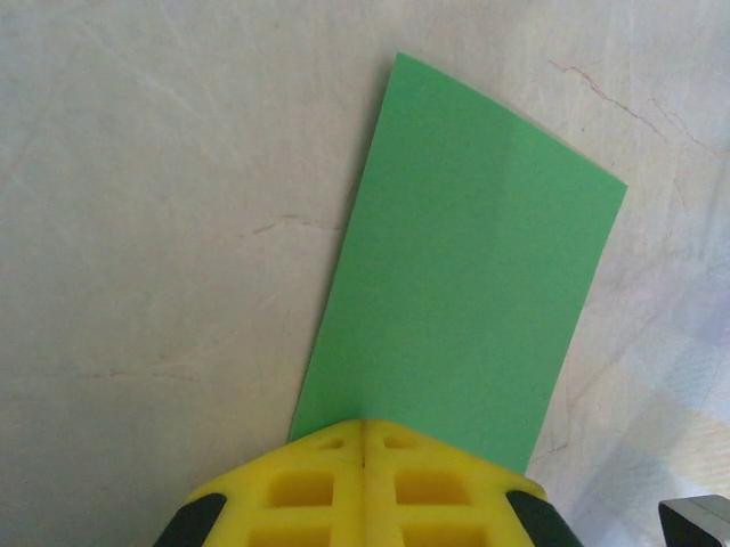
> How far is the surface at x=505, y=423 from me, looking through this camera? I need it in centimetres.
About 12.6 cm.
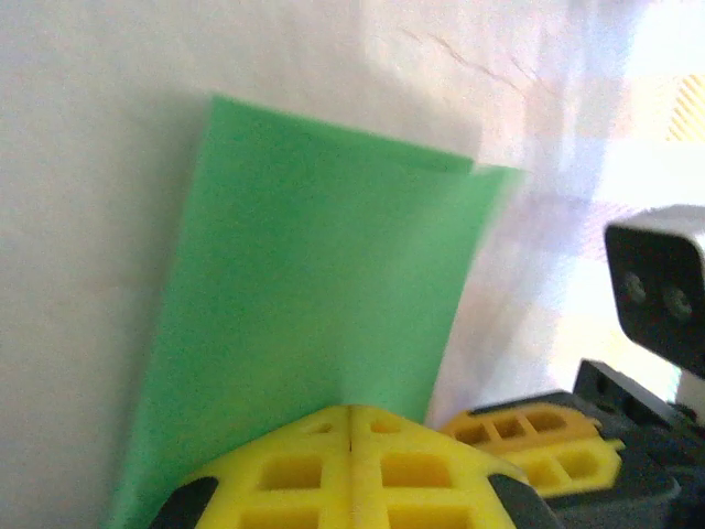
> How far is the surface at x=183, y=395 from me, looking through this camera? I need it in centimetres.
About 6.3 cm.
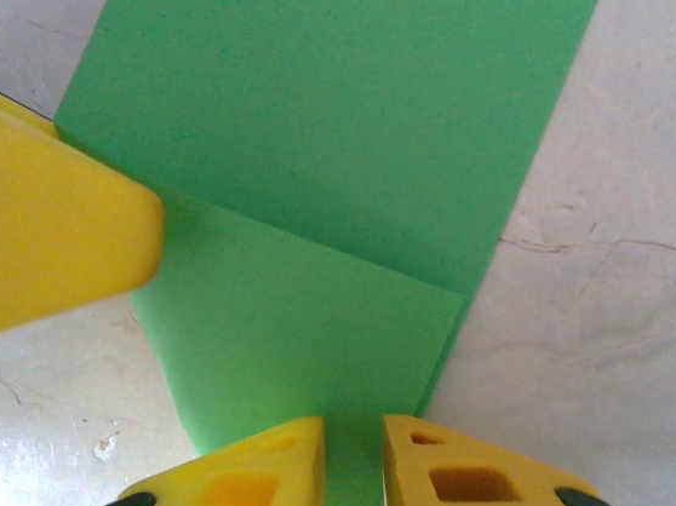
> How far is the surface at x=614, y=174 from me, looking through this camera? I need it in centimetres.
About 8.5 cm.
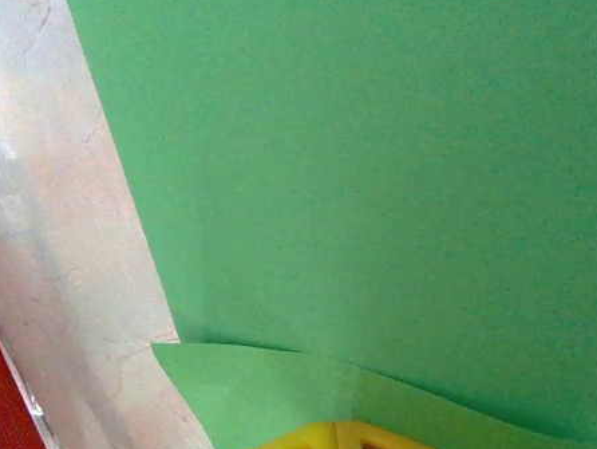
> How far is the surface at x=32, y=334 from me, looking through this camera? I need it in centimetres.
About 26.7 cm.
